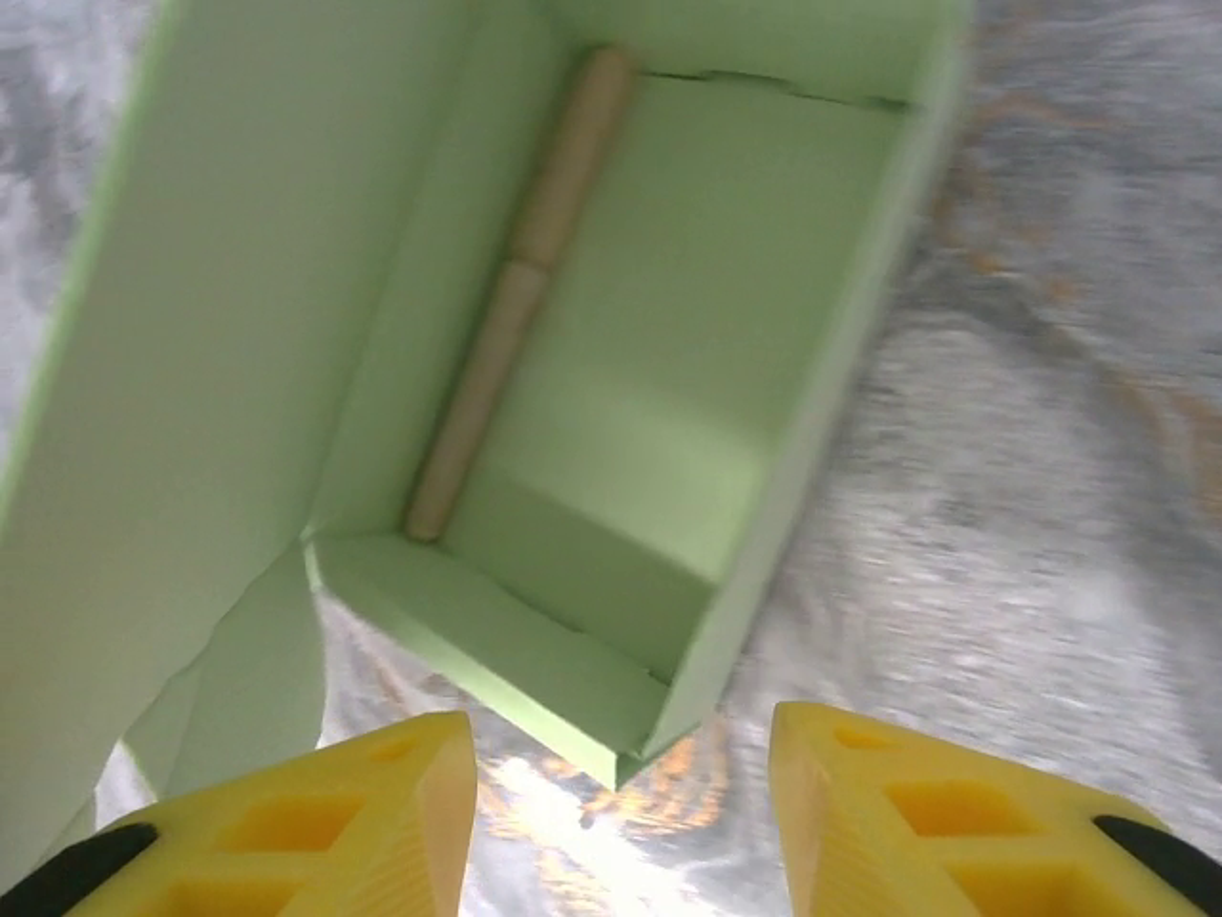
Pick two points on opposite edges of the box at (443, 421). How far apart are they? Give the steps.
True span ≈ 14.0 cm
Opposite edges: (27, 421), (833, 421)
Span in pixels = 833 - 27 = 806 px
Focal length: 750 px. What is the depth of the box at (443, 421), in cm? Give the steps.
Distance from the camera = focal length * true span / span in pixels = 750 * 14.0 / 806 = 13.0 cm
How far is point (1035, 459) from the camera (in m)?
0.149
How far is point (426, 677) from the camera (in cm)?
21.1
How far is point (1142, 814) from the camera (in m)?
0.064
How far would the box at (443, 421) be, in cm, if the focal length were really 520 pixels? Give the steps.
Distance from the camera = focal length * true span / span in pixels = 520 * 14.0 / 806 = 9.0 cm
